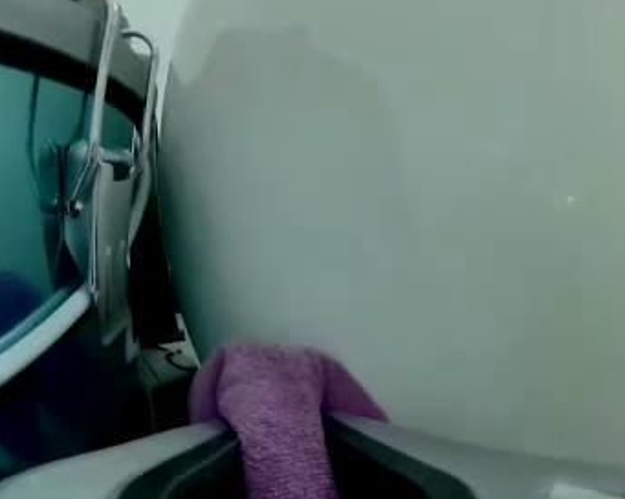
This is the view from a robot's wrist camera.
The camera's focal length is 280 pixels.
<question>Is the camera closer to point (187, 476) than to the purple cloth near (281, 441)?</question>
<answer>Yep</answer>
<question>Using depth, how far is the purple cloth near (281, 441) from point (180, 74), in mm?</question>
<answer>~246 millimeters</answer>
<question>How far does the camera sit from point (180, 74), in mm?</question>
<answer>Somewhere near 186 millimeters.</answer>
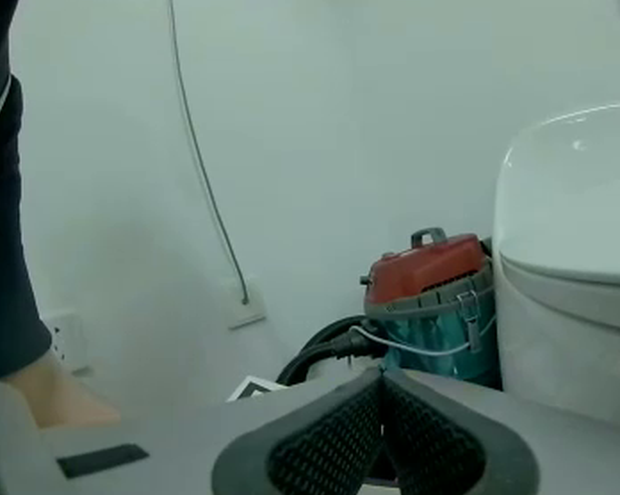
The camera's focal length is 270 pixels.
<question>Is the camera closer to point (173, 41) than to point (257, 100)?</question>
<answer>Yep</answer>
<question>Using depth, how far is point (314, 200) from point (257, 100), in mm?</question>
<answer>~321 millimeters</answer>
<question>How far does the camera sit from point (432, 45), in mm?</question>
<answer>Somewhere near 725 millimeters.</answer>
